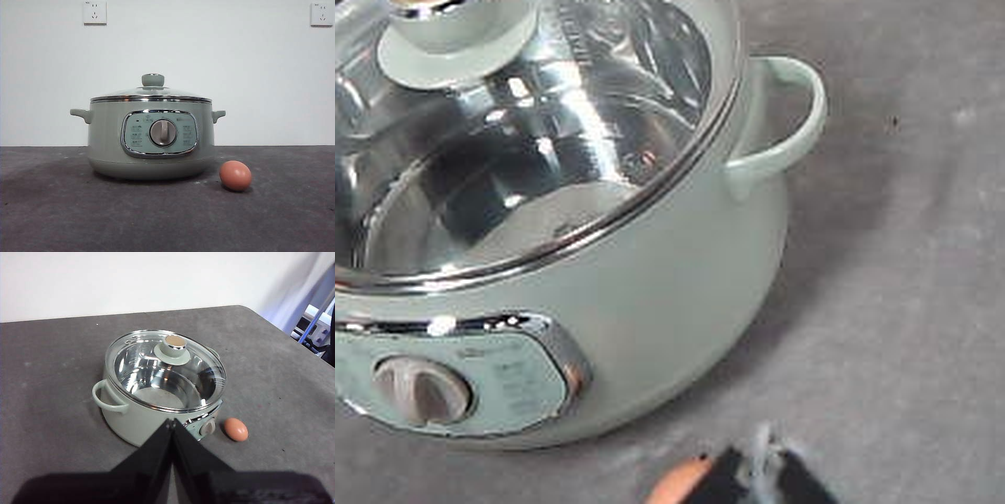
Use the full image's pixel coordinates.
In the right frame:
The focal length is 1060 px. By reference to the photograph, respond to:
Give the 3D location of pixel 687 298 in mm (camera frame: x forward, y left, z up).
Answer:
(449, -7, -20)

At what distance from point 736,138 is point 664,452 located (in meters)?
0.15

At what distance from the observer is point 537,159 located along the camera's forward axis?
569mm

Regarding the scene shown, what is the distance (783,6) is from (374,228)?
0.999 ft

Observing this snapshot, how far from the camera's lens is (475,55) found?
0.46m

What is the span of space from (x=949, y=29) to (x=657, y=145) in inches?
8.50

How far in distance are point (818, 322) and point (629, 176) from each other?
128 millimetres

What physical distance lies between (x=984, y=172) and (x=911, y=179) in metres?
0.04

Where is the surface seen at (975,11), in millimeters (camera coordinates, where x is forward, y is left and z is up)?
(644, -187, 149)

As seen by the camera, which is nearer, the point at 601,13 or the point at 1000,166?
the point at 601,13

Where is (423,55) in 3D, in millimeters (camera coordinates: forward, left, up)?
(465, 103, 83)

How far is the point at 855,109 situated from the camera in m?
0.61

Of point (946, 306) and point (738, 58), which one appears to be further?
point (946, 306)

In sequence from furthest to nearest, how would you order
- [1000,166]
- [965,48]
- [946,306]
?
[965,48]
[1000,166]
[946,306]

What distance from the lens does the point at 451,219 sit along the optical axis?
1.856 ft

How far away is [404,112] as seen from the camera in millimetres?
541

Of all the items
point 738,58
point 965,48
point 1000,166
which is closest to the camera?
point 738,58

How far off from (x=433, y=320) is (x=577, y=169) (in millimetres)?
175

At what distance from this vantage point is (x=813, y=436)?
481mm

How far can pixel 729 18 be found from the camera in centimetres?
47.1

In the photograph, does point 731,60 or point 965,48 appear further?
point 965,48

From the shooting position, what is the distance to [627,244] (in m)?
0.42

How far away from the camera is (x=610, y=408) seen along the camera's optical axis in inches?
18.28
